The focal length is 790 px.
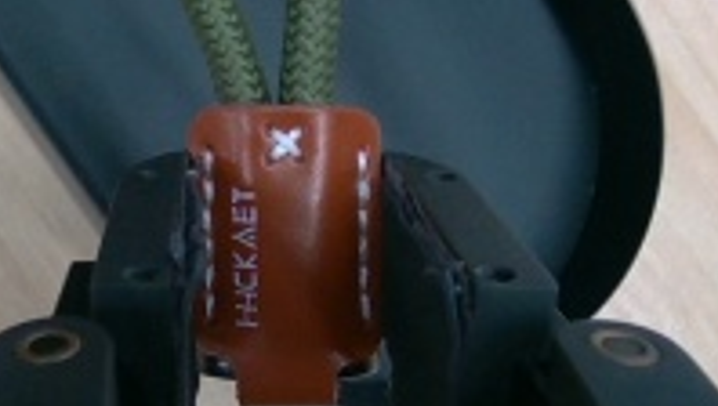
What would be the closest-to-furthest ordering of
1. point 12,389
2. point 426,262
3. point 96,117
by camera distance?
point 12,389, point 426,262, point 96,117

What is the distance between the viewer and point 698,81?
272 mm

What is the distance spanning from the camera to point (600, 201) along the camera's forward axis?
257 millimetres

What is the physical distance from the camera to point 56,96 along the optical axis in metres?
0.219

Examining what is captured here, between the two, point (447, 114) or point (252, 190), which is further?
point (447, 114)

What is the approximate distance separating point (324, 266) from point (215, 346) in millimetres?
16

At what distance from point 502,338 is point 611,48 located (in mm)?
185

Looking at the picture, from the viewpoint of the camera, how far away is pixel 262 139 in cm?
9.3

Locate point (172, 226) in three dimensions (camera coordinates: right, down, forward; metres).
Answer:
(-0.020, 0.003, 0.083)

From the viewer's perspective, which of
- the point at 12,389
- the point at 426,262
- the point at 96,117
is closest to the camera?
the point at 12,389

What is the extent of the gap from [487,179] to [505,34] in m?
0.045

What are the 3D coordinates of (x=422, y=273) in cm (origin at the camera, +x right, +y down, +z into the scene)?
(0.6, 0.7, 8.6)

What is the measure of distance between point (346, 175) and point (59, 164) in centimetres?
15.0

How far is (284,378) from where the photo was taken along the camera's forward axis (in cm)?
9.7

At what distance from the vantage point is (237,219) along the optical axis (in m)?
0.094

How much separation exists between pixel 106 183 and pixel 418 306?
158 millimetres

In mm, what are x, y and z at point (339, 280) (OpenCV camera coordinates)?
(-3, 9, 97)

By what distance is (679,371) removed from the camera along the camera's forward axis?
0.074 metres

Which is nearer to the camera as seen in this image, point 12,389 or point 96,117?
point 12,389

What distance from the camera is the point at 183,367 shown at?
7.6 centimetres

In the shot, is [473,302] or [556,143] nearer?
[473,302]

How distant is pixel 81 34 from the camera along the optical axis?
8.68 inches

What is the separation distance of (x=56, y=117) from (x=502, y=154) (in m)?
0.136
